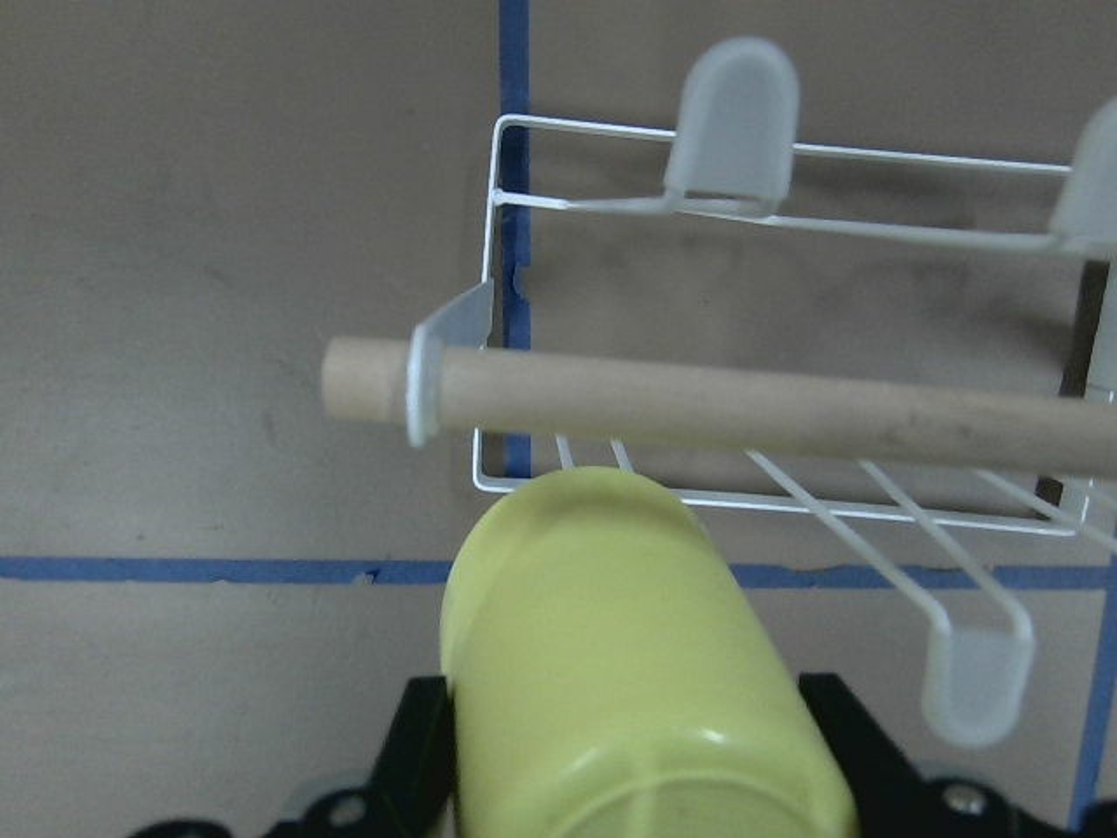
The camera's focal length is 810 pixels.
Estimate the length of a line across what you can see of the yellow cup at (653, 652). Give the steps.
Physical size: about 6.1 cm
Edges: (442, 652), (774, 652)
Apparent size = 774 - 442 = 332 px
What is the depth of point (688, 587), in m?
0.141
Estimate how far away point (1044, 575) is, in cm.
31.7
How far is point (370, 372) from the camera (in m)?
0.125
